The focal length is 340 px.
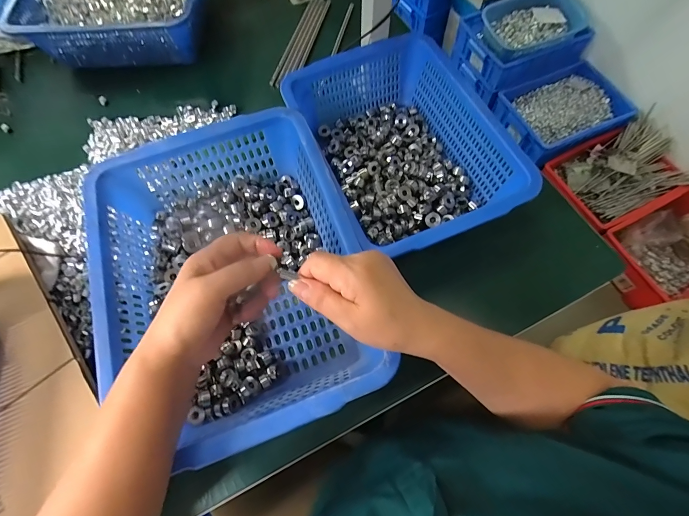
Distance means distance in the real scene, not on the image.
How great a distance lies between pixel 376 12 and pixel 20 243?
0.558 m

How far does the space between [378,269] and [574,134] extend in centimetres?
149.0

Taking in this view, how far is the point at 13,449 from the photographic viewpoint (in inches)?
13.23

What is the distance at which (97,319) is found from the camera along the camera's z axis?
33.8 cm

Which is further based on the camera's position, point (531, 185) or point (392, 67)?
point (392, 67)

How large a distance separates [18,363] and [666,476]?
22.45 inches

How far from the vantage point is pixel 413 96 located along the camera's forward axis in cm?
54.8

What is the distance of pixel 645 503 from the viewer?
182mm

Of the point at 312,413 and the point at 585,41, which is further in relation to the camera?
the point at 585,41

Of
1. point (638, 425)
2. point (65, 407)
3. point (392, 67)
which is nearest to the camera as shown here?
point (638, 425)

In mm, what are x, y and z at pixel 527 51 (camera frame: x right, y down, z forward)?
(753, -853, 1400)

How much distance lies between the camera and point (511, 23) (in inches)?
55.70

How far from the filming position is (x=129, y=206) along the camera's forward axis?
426 mm

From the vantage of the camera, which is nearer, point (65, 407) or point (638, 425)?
point (638, 425)

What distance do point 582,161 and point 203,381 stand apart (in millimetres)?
1610

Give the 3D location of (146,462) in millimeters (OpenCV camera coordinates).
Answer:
(-149, 155, 256)

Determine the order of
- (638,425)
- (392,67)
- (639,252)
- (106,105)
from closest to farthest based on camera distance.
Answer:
1. (638,425)
2. (392,67)
3. (106,105)
4. (639,252)

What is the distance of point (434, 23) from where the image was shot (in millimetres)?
1624

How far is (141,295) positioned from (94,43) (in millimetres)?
479

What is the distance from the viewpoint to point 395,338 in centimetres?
27.3

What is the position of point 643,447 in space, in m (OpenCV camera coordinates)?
(0.193, 0.123, 0.219)

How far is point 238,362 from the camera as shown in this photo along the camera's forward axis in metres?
0.401

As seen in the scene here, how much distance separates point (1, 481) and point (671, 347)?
3.734ft
